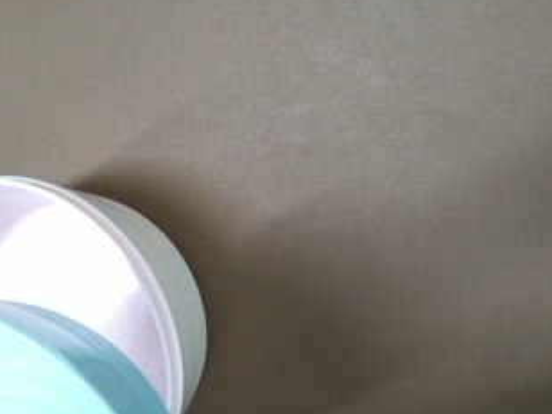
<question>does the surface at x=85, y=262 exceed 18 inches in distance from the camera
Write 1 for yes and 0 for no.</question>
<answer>0</answer>
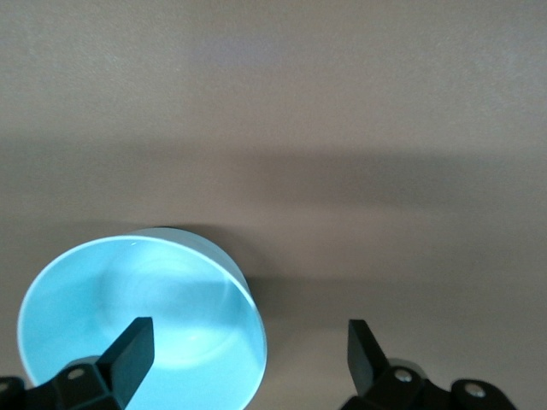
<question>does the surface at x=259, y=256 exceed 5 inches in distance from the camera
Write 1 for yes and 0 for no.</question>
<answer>1</answer>
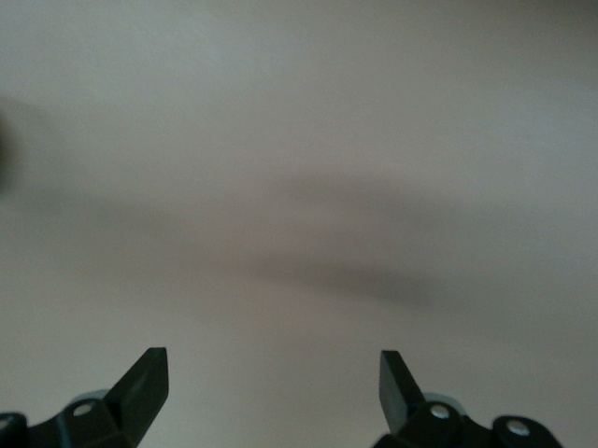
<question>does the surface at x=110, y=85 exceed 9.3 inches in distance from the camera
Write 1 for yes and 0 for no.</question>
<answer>1</answer>
